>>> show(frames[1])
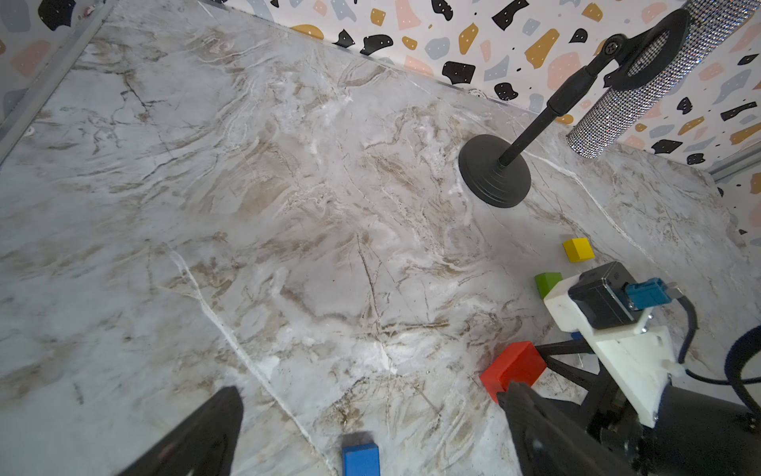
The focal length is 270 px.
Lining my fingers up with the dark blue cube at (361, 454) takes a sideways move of 1 centimeter left.
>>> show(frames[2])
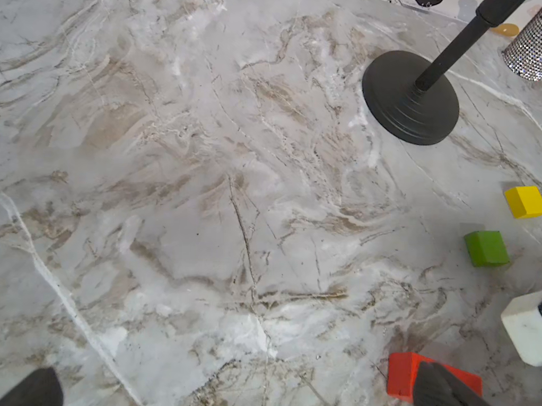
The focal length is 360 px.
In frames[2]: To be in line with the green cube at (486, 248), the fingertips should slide 24 centimeters right.
